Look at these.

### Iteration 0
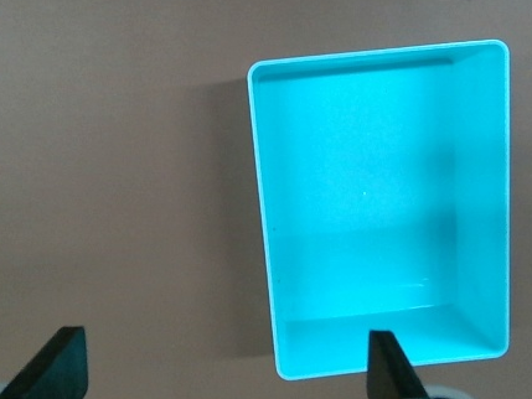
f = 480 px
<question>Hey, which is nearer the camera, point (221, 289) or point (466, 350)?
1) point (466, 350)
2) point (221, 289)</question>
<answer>1)</answer>
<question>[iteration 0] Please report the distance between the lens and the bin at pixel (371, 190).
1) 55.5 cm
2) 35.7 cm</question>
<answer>1)</answer>

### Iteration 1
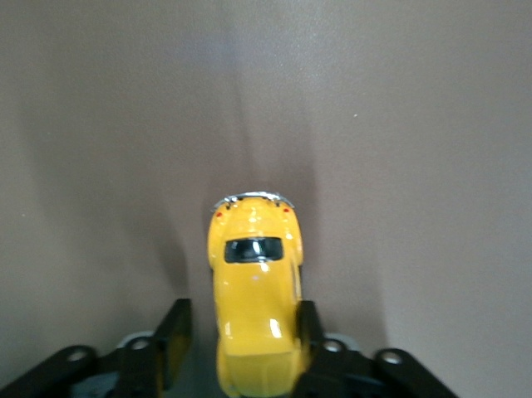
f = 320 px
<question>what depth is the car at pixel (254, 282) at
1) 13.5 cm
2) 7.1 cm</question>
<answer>1)</answer>
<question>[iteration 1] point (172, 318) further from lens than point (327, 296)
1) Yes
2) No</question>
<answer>2)</answer>

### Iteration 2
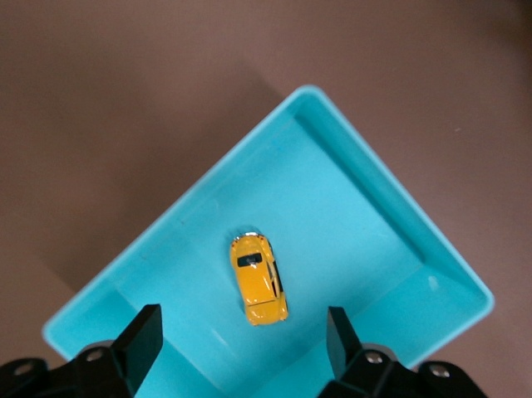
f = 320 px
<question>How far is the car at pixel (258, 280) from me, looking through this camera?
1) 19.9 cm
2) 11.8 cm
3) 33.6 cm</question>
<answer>3)</answer>
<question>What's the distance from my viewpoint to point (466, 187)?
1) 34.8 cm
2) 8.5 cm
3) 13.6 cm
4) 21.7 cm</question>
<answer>1)</answer>
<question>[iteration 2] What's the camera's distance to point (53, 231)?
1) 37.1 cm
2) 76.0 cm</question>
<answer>1)</answer>
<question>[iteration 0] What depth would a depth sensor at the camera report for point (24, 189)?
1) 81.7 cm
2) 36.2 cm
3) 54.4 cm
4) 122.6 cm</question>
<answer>3)</answer>
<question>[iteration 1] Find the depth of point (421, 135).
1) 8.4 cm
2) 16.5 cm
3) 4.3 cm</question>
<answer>2)</answer>
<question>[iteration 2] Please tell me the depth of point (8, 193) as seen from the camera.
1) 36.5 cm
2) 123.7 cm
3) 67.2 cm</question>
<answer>1)</answer>
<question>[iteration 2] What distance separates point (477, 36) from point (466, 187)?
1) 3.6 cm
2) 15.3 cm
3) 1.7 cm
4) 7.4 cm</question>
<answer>2)</answer>
